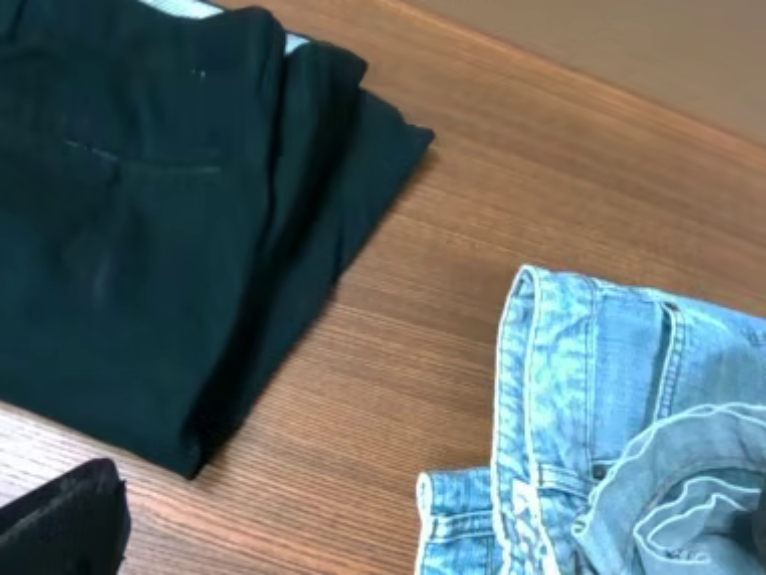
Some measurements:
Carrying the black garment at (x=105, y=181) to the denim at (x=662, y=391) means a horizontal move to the right in the frame.
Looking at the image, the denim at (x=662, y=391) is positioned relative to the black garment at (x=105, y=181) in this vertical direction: down.
